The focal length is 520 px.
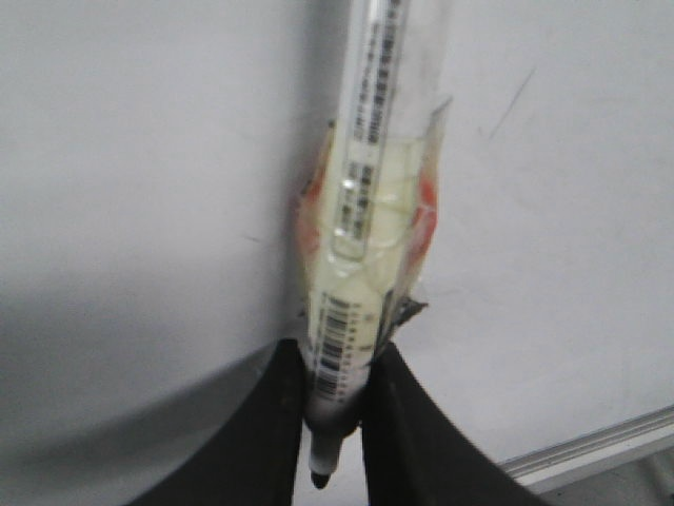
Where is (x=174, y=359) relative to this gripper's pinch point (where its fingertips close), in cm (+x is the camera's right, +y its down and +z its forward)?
(-3.6, -0.4, 0.0)

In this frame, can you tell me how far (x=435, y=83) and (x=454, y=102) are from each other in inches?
1.12

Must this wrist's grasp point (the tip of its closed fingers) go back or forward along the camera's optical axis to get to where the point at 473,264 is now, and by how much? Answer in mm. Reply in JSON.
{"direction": "forward", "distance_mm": 19}

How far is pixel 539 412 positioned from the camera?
17.9cm

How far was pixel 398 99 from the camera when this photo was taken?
0.265 ft

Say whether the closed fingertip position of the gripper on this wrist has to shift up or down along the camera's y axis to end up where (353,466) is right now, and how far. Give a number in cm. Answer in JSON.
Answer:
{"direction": "down", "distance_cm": 4.0}

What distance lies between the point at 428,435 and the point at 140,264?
6.3cm

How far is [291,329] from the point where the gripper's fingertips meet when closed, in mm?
16

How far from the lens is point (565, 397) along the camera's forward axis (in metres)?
0.179

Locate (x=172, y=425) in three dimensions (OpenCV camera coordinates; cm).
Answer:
(-4.0, 4.6, 12.6)

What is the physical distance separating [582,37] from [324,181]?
0.226ft

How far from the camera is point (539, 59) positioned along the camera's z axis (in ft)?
0.371

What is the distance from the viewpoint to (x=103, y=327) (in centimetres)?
10.7

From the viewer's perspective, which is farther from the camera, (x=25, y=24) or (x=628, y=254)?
(x=628, y=254)

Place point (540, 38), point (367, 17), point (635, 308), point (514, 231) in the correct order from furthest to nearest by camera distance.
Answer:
point (635, 308)
point (514, 231)
point (540, 38)
point (367, 17)

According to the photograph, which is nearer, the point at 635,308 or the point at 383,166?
the point at 383,166

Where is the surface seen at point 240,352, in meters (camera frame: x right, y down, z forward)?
(-0.023, 0.028, 0.122)

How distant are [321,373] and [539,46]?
8.2cm

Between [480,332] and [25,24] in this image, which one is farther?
[480,332]

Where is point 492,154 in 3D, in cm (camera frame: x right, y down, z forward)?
(3.6, -1.8, 12.1)

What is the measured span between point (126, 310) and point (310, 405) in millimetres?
42

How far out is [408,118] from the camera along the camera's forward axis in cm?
8.3

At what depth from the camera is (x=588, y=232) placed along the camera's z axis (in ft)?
0.474

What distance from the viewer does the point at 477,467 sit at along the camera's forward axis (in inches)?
2.77

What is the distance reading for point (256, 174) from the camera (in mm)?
102

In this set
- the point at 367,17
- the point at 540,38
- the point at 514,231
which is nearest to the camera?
the point at 367,17

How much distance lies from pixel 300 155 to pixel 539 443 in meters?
0.149
